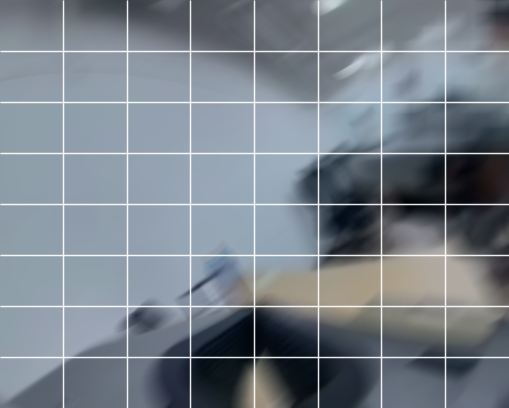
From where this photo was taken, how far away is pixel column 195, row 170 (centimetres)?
101.5 centimetres
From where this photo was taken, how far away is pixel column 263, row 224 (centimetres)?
136.5 centimetres
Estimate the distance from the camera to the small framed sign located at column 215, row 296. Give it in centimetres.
58.9 centimetres
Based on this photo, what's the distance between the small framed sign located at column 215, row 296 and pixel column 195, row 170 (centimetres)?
71.0 centimetres
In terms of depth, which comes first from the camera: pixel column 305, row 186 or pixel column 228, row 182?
pixel column 228, row 182
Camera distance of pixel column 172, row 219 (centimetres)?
81.4 centimetres
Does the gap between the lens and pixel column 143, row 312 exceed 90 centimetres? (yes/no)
no
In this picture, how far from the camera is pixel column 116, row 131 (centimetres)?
70.3 centimetres
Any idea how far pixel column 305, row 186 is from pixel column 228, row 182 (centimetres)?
102.1 centimetres
